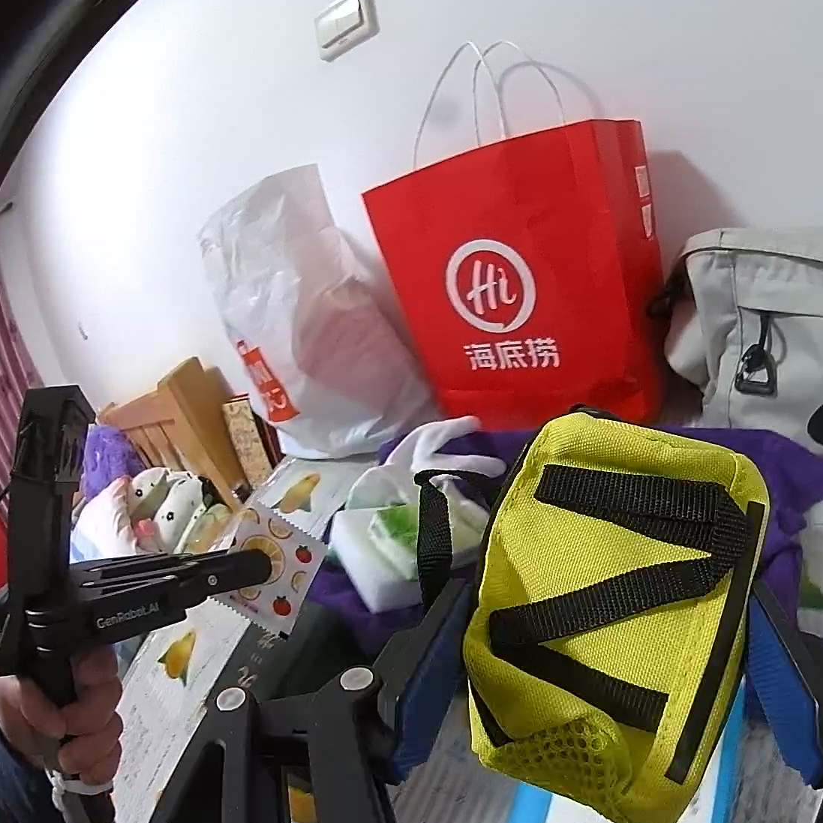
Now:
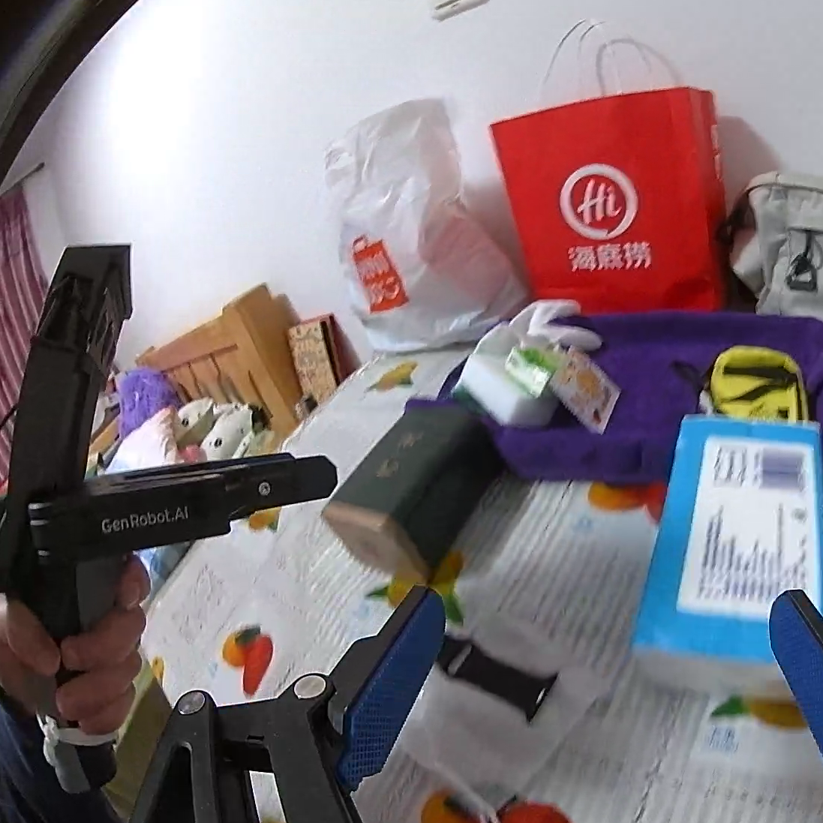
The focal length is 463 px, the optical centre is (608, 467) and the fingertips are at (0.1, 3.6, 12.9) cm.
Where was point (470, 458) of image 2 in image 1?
[340, 646]
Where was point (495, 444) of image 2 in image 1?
[358, 641]
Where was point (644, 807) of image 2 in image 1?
out of view
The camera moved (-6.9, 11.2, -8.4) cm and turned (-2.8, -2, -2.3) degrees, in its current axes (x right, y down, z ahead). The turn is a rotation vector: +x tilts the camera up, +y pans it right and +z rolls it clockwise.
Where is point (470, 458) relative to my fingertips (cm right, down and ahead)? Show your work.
Match in image 1: (340, 646)
Lens distortion: too large to triangulate
Depth by eye: about 32.9 cm
Right of the camera: about -10.1 cm
Down from the camera: about -0.7 cm
From the fingertips = (right, down, depth) - fingertips = (-10.1, -0.7, 32.9) - (0.1, 3.6, 12.9) = (-10.2, -4.3, 20.0) cm
Would closing now pinch that exact spot? no
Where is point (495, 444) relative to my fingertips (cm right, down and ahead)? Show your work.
Match in image 1: (358, 641)
Lens distortion: too large to triangulate
Depth by eye: about 34.4 cm
Right of the camera = (x - centre x) * depth / focal length = (495 - 608) * 34.4 / 463 = -8.4 cm
Down from the camera = (y - centre y) * depth / focal length = (444 - 467) * 34.4 / 463 = -1.7 cm
From the fingertips = (right, down, depth) - fingertips = (-8.4, -1.7, 34.4) - (0.1, 3.6, 12.9) = (-8.5, -5.3, 21.5) cm
Would closing now pinch that exact spot? no
